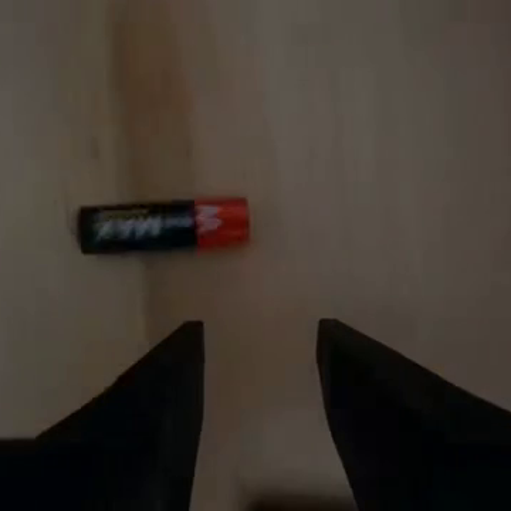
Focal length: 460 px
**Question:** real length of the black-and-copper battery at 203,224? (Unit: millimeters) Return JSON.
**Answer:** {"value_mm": 51}

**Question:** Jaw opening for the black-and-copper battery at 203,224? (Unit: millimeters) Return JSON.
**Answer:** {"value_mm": 14}

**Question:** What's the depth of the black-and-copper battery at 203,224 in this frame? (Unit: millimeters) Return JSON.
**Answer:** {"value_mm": 137}

